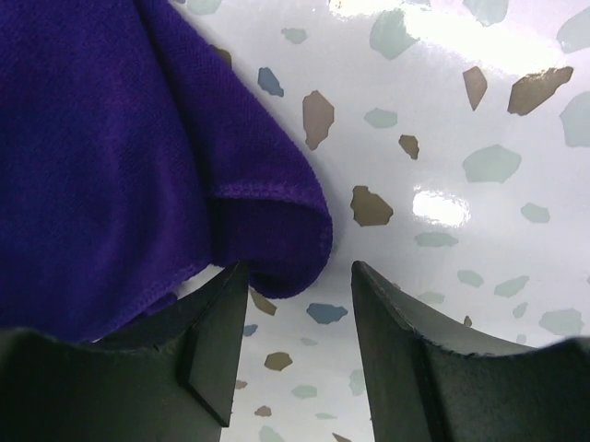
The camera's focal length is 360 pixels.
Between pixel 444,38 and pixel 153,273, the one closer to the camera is pixel 444,38.
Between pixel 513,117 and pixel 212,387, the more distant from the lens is pixel 513,117.
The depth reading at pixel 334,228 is 152mm.
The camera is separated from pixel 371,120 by 131mm.
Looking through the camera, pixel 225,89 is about 129mm away.
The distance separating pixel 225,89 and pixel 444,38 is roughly 76mm.
